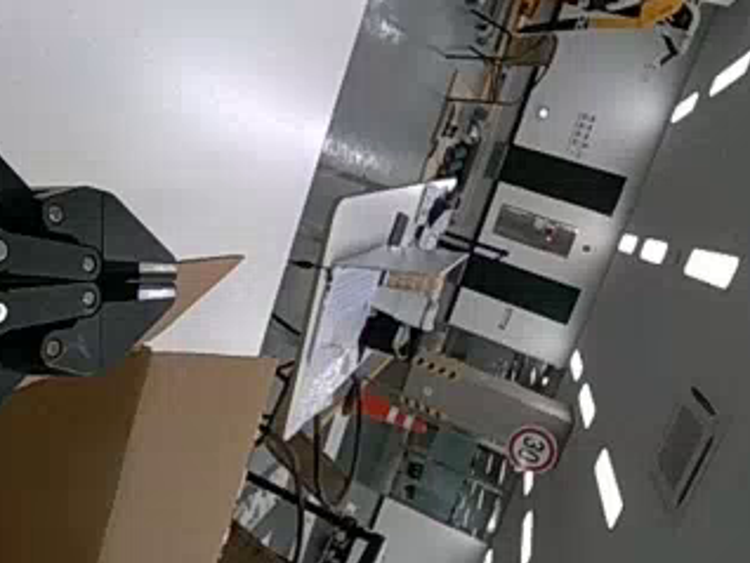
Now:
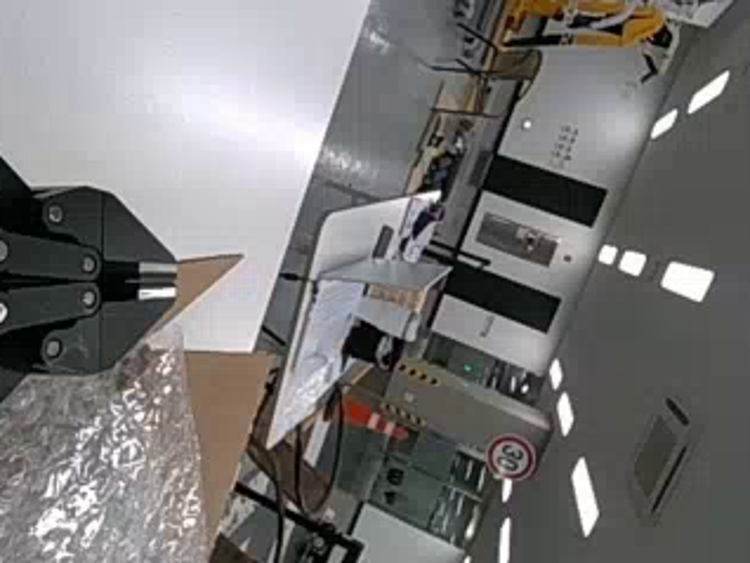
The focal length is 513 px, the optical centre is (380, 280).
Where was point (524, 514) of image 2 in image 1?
[546, 507]
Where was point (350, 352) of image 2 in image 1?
[366, 342]
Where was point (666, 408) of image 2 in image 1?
[691, 397]
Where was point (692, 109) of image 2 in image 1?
[714, 91]
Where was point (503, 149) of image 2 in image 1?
[519, 139]
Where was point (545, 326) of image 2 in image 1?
[565, 317]
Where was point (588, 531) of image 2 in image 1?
[612, 523]
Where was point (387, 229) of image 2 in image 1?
[402, 216]
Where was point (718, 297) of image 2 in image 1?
[744, 284]
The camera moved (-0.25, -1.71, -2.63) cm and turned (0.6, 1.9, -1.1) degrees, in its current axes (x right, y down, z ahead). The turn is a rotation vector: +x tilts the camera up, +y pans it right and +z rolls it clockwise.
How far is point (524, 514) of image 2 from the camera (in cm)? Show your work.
Match in image 1: (546, 507)
Lens distortion: small
Without the rotation = (546, 507) rotated by (-0.6, -1.9, 1.1) degrees = (524, 514)
Parallax in x = 524 - 524 = 0 px, too small to triangulate
Depth ≈ 735.1 cm
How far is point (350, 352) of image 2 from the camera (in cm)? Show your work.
Match in image 1: (366, 342)
Lens distortion: small
Without the rotation = (366, 342) rotated by (-0.6, -1.9, 1.1) degrees = (348, 347)
Parallax in y = 347 - 352 = -5 px, too small to triangulate
Depth ≈ 160.5 cm
